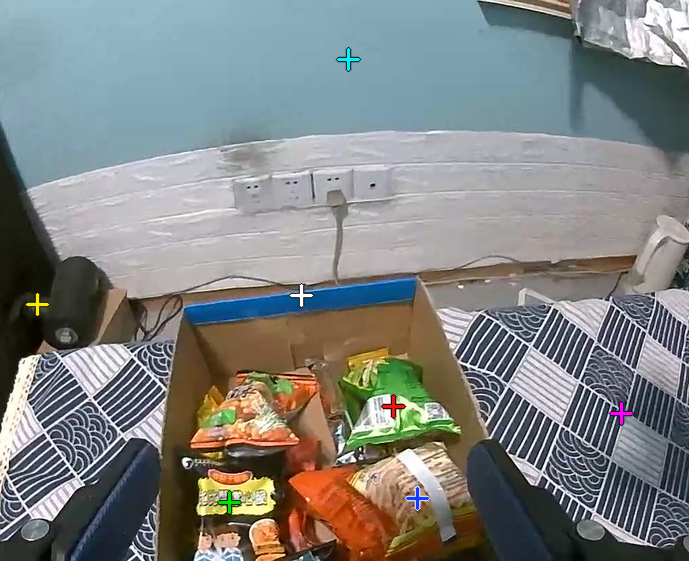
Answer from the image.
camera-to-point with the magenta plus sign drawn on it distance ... 38.5 cm
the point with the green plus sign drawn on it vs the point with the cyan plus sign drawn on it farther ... the point with the cyan plus sign drawn on it
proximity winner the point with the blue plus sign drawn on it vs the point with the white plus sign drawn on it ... the point with the blue plus sign drawn on it
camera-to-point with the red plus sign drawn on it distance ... 28.7 cm
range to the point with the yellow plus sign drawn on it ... 74.0 cm
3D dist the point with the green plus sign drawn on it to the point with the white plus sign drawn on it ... 18.8 cm
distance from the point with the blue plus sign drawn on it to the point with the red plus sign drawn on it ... 8.0 cm
